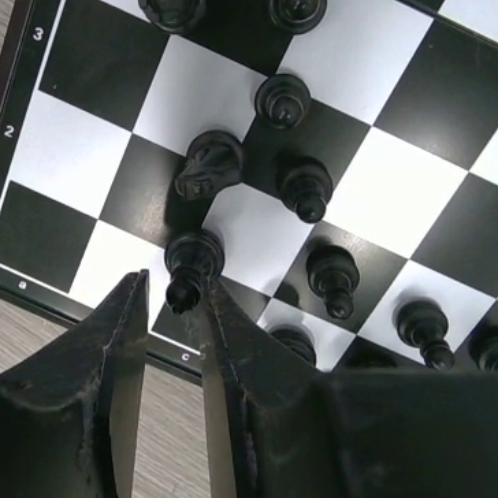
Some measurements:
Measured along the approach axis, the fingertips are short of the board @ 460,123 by 36 millimeters.
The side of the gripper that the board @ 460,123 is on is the right.
